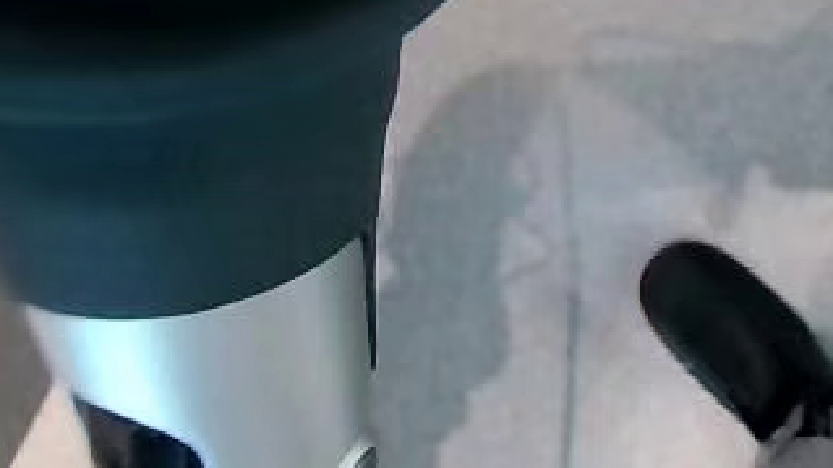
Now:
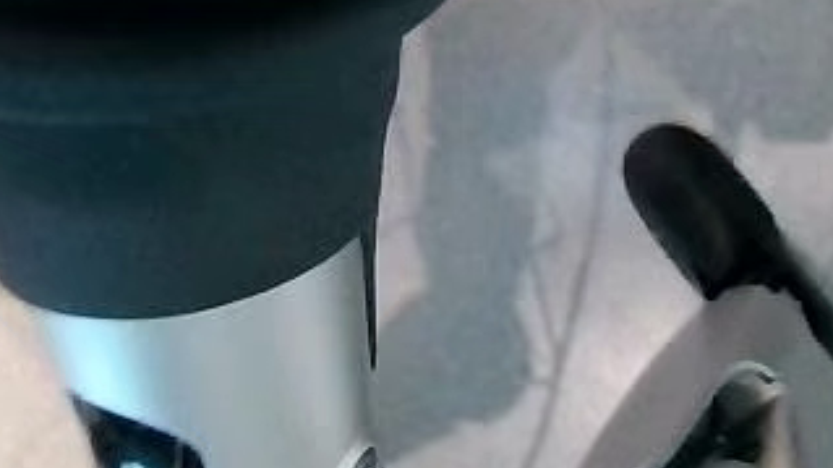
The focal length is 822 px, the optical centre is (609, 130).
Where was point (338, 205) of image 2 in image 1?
on the gripper
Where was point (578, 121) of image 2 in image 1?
[583, 250]
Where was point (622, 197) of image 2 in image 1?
[641, 325]
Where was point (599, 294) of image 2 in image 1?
[632, 435]
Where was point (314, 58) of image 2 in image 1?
on the gripper
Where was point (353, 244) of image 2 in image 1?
on the gripper
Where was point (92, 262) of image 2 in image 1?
on the gripper
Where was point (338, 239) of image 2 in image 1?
on the gripper
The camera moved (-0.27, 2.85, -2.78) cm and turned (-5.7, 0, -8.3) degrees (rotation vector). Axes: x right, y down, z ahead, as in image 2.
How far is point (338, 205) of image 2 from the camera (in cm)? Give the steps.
In image 1: it moves with the camera, so can't triangulate
Depth ≈ 9.3 cm
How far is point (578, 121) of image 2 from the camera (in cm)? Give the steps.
In image 1: (583, 250)
Lens distortion: small
Corrected for the turn = (583, 250) rotated by (5.7, 0, 8.3) degrees = (572, 163)
Disparity in y = 163 − 121 = 42 px
Pixels from centre = 163 − 130 = 33 px
Depth = (focal length × move down − pixels from centre × move ahead) / disparity = (822 × 2.85 − 33 × (-2.78)) / 42 = (2342.7 − (-91.74)) / 42 = 2434.44 / 42 = 58.0 cm
